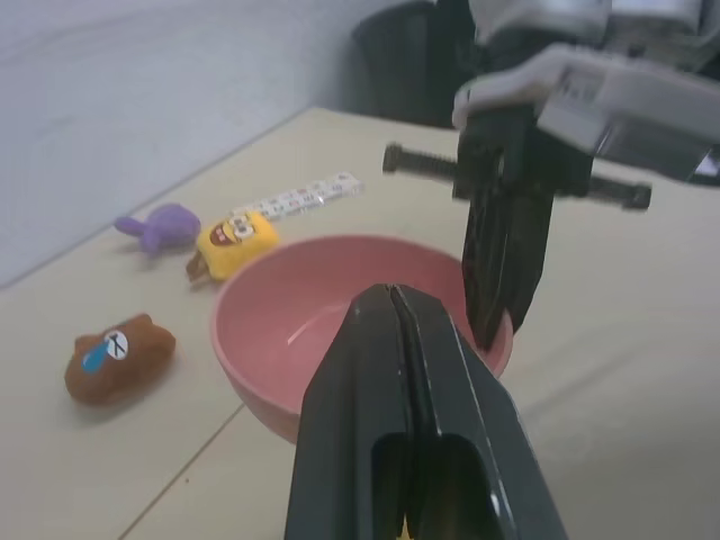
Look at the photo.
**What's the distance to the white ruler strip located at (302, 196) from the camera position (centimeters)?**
66.9 centimeters

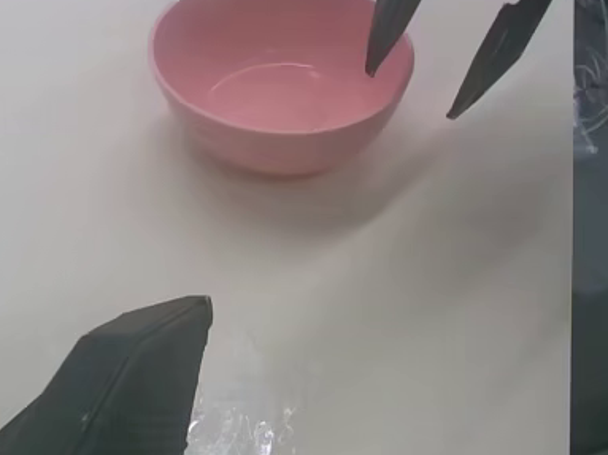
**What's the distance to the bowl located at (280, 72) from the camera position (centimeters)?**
35.8 centimeters

